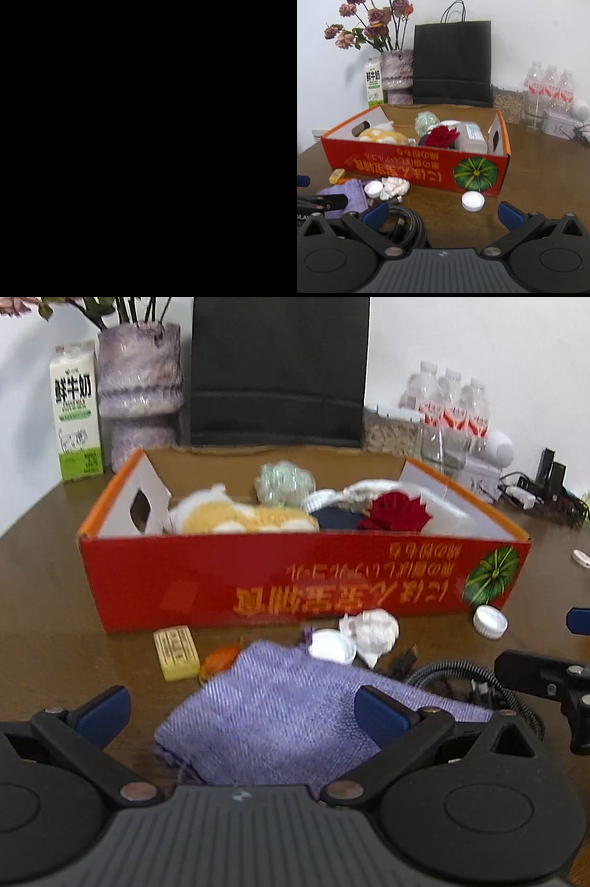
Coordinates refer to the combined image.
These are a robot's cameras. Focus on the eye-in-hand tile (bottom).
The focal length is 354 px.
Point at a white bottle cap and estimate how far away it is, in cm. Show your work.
Location: (332, 647)
Endpoints: (310, 639), (356, 652)
Size in the image = sqrt((356 - 310)^2 + (652 - 639)^2) = 48 px
Actual size: about 2.9 cm
Distance from the camera = focal length * actual size / size in the image = 354 * 2.9 / 48 = 21.4 cm
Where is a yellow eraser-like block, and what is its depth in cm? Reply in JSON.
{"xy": [175, 653], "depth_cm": 19.8}
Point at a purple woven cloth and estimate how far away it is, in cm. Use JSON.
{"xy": [284, 716], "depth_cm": 15.9}
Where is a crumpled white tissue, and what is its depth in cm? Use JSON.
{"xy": [373, 630], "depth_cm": 20.9}
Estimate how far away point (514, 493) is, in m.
0.53
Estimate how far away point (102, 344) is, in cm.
38.2
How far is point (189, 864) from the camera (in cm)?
4.1
